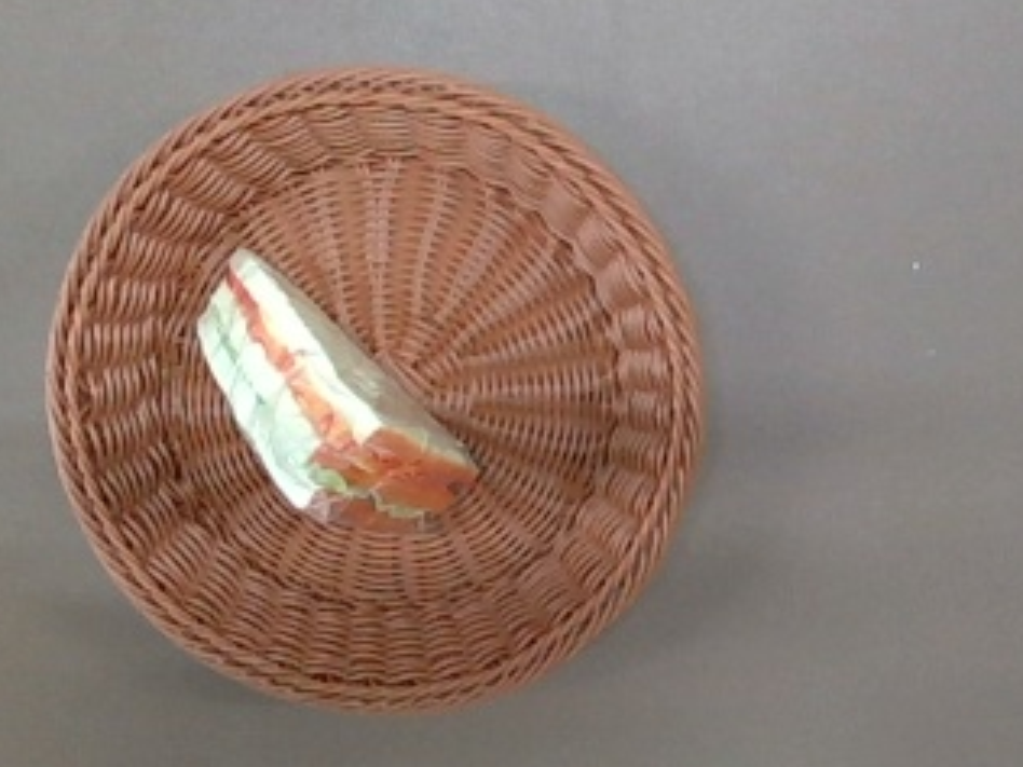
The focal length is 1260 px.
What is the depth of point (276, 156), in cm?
57.0
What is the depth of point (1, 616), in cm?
64.0
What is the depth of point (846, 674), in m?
0.646
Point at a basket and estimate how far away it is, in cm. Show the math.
Position in the image: (441, 218)
Edges: (50, 389), (700, 389)
Apparent size = 700 - 50 = 650 px
True size ~ 29.2 cm
Depth = focal length * true size / apparent size = 1260 * 29.2 / 650 = 56.6 cm
